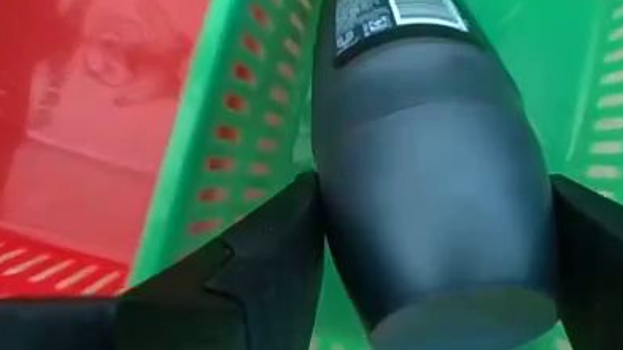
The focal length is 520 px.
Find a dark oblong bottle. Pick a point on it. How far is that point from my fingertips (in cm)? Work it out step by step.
Where the fingertips would meet: pixel (428, 194), depth ≈ 10.9 cm
Dark oblong bottle: pixel (429, 163), depth ≈ 8.3 cm
Forward = object depth - fingertip depth = 8.3 - 10.9 = -2.6 cm
Right of the fingertips ≈ -0.2 cm
Down from the fingertips ≈ -0.9 cm
Straight-line distance = sqrt(forward^2 + right^2 + down^2) = sqrt((-2.6)^2 + (-0.2)^2 + (-0.9)^2) = 2.8 cm
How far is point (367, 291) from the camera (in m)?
0.08
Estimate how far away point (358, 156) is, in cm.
8.8
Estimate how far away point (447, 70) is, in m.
0.09
